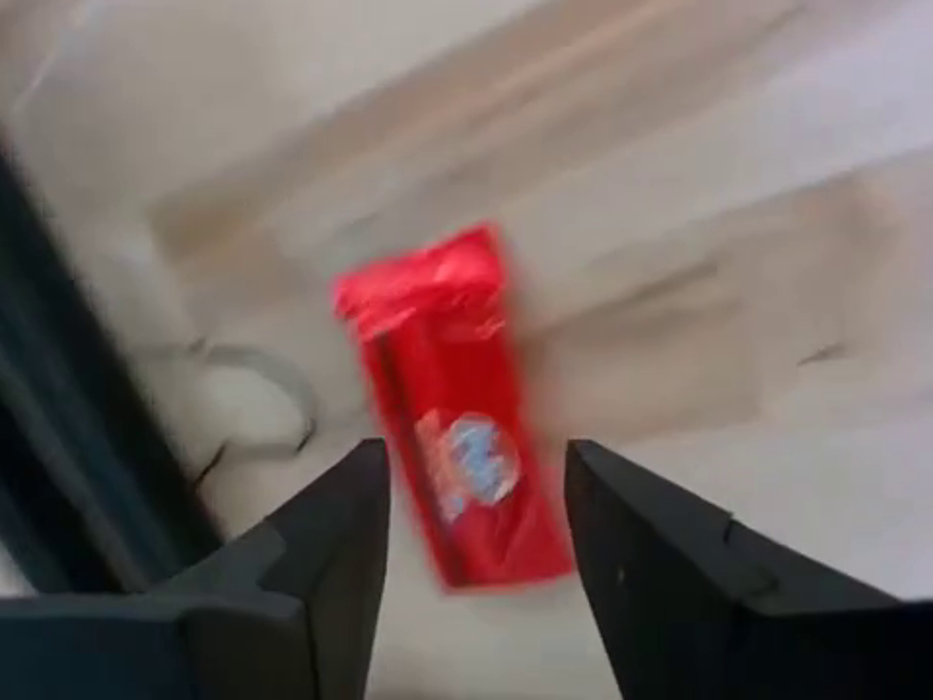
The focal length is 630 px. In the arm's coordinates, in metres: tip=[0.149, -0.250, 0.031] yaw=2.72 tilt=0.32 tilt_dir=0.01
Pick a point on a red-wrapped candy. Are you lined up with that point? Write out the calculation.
Red-wrapped candy: at (453, 432)
Where the gripper would land: (507, 387)
Offset right in the picture ≈ -0.011 m
Offset up in the picture ≈ -0.010 m
Picture right, in the arm's axes = (cos(yaw), sin(yaw)) = (cos(2.72), sin(2.72)) = (-0.912, 0.409)
Picture up, in the arm's axes = (-sin(yaw), cos(yaw)) = (-0.409, -0.912)
Move = offset right × picture right + offset up × picture up = -0.011 × (-0.912, 0.409) + (-0.010) × (-0.409, -0.912) = (0.014, 0.005) m
Goal = tip + move = (0.149, -0.250) + (0.014, 0.005) = (0.163, -0.245) m
Length of the move = √(0.014² + 0.005²) = 0.015 m
Lined up (within 0.02 m)? 0.015 < 0.02, so yes
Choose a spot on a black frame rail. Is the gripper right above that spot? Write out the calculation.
Black frame rail: at (10, 391)
Where the gripper would land: (507, 387)
Offset right in the picture ≈ -0.136 m
Offset up in the picture ≈ -0.021 m
Picture right, in the arm's axes = (cos(yaw), sin(yaw)) = (cos(2.72), sin(2.72)) = (-0.912, 0.409)
Picture up, in the arm's axes = (-sin(yaw), cos(yaw)) = (-0.409, -0.912)
Move = offset right × picture right + offset up × picture up = -0.136 × (-0.912, 0.409) + (-0.021) × (-0.409, -0.912) = (0.133, -0.036) m
Goal = tip + move = (0.149, -0.250) + (0.133, -0.036) = (0.282, -0.286) m
Length of the move = √(0.133² + (-0.036)²) = 0.138 m
Lined up (within 0.02 m)? 0.138 ≥ 0.02, so no
